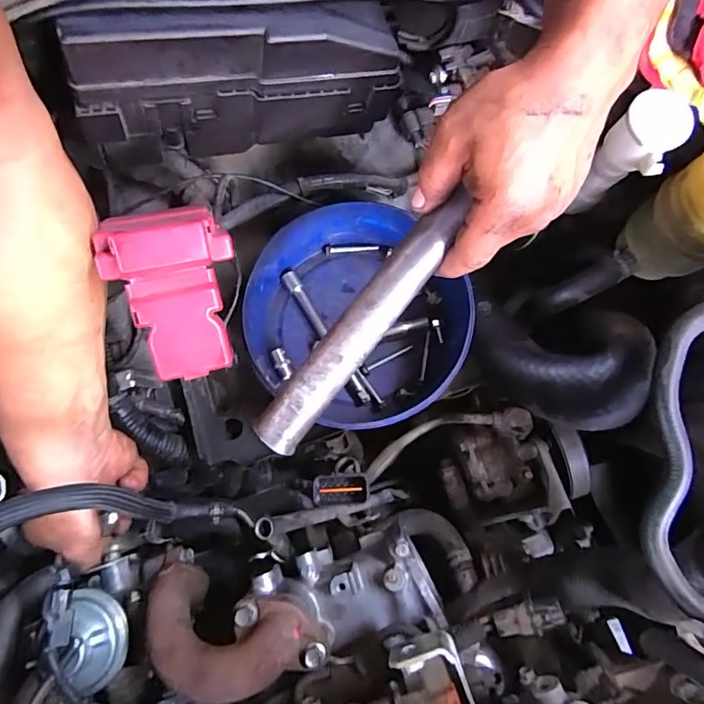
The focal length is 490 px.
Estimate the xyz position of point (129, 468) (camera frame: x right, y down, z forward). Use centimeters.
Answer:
(-19.1, 9.8, 42.9)

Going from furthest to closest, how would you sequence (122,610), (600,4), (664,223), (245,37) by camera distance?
(122,610)
(664,223)
(245,37)
(600,4)

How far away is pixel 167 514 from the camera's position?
414mm

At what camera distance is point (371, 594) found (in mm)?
389

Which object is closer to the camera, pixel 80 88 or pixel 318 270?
pixel 80 88

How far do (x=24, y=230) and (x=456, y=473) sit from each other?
0.437 meters

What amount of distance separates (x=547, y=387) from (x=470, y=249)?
0.179m

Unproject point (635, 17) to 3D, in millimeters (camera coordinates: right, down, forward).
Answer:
(145, -171, 235)

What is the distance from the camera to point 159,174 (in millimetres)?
427

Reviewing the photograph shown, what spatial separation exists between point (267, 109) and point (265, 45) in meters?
0.051

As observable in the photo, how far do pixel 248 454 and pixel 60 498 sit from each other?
18.3cm

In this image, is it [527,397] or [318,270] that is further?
[318,270]

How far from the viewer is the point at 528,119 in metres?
0.247

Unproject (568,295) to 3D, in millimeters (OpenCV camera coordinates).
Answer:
(195, -52, 433)

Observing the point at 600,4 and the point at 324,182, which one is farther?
the point at 324,182

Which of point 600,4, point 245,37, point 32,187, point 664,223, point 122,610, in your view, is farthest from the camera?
point 122,610

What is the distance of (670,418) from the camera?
11.27 inches

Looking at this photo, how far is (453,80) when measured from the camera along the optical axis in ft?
1.464

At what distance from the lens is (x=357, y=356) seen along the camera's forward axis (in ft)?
1.075

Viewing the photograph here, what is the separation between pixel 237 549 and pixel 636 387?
1.323ft

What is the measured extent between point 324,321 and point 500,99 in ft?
0.917

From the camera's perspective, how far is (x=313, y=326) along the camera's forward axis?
1.588ft

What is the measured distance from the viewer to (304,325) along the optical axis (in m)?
0.491
